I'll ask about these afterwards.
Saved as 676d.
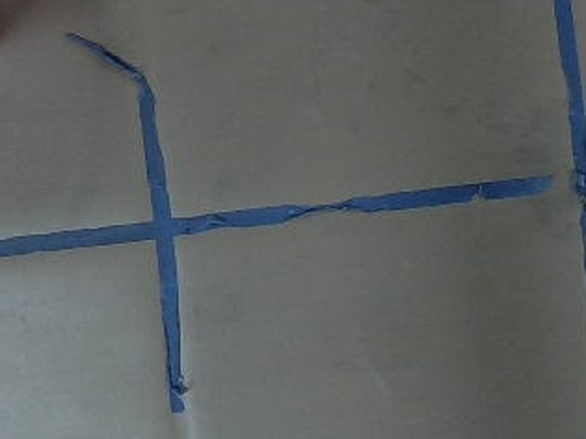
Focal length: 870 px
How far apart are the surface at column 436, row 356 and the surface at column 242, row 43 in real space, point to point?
I'd say 206 mm.
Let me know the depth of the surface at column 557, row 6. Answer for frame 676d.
Roughly 476 mm from the viewpoint.
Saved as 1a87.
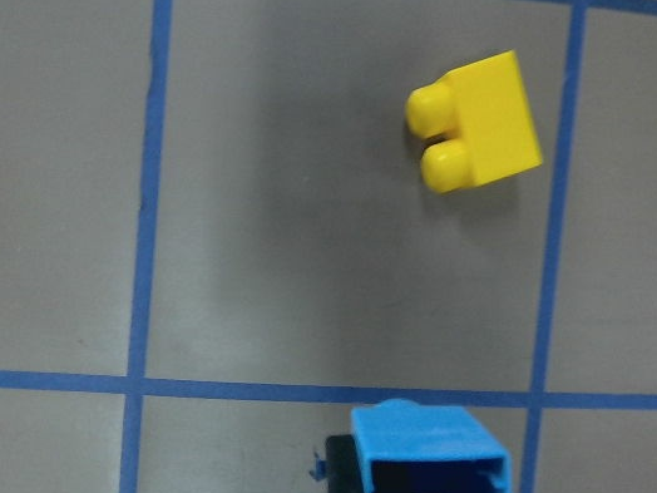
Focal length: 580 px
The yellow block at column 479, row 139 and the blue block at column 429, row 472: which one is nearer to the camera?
The blue block is nearer.
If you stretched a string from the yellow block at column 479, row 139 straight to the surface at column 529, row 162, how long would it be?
Straight line: 30 mm.
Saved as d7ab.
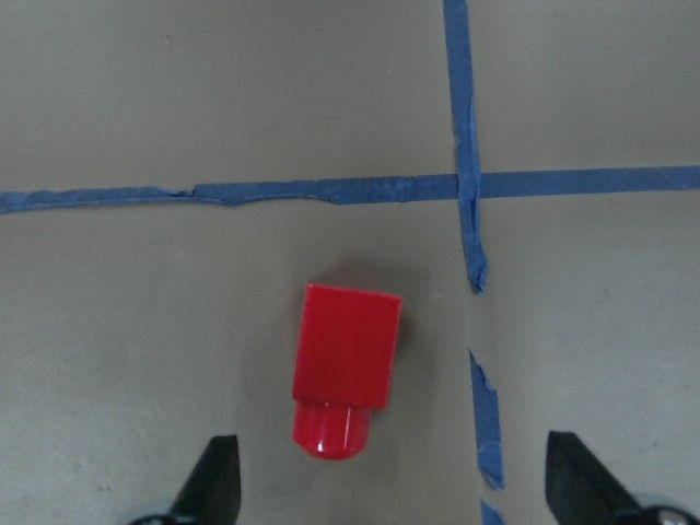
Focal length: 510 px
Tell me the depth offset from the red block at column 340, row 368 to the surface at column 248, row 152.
Something like 30 mm.
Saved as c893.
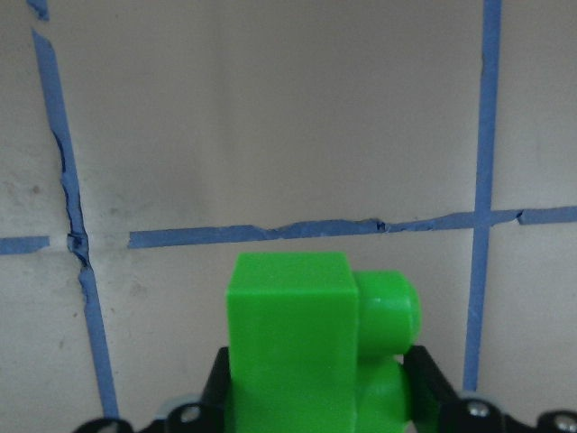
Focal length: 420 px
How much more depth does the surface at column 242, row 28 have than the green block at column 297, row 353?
Roughly 93 mm.
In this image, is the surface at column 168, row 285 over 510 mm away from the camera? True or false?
False.
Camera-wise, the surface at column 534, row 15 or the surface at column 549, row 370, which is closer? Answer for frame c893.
It looks like the surface at column 534, row 15 is nearer.
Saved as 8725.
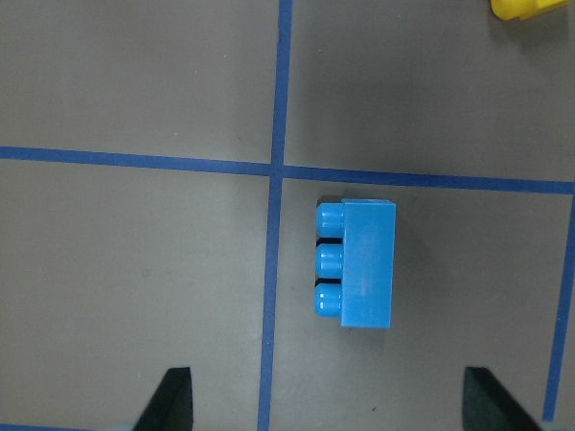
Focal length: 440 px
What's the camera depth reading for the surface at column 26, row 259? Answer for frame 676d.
Its depth is about 490 mm.
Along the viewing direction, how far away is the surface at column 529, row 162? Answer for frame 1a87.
Roughly 315 mm from the viewpoint.
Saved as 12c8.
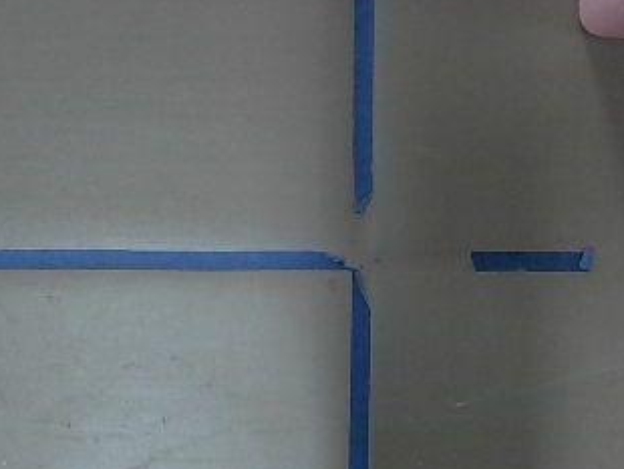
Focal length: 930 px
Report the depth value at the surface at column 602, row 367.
Maybe 477 mm.
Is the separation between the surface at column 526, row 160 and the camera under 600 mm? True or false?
True.
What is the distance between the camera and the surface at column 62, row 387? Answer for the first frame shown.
I'd say 493 mm.
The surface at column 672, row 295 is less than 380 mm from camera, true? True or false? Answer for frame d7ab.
True.
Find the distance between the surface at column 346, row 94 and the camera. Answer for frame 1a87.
Close to 334 mm.
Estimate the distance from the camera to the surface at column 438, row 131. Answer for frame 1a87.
About 320 mm.
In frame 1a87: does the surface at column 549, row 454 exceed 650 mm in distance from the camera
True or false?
False.
